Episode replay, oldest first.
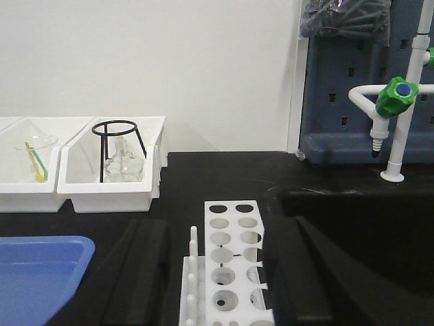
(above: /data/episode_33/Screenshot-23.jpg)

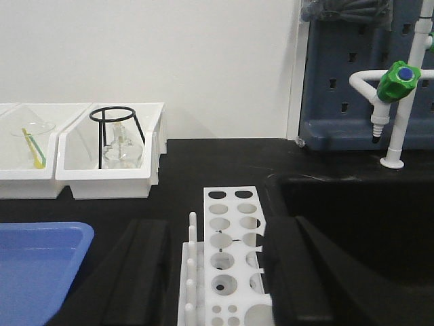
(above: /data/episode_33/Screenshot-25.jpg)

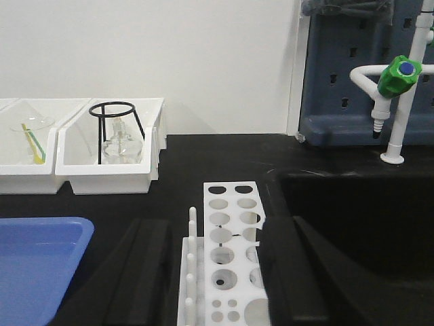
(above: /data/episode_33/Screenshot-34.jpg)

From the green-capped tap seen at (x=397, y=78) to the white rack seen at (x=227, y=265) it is thirty-one centimetres.
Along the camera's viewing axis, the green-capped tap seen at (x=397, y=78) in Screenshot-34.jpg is forty-three centimetres out.
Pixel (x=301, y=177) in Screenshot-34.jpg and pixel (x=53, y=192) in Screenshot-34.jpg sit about forty-five centimetres from each other.
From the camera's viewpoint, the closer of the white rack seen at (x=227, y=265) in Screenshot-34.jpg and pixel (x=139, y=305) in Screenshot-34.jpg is pixel (x=139, y=305) in Screenshot-34.jpg.
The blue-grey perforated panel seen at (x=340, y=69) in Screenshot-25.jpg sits seventy-four centimetres from the camera.
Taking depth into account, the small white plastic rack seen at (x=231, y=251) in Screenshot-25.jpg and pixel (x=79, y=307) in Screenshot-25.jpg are twenty-seven centimetres apart.
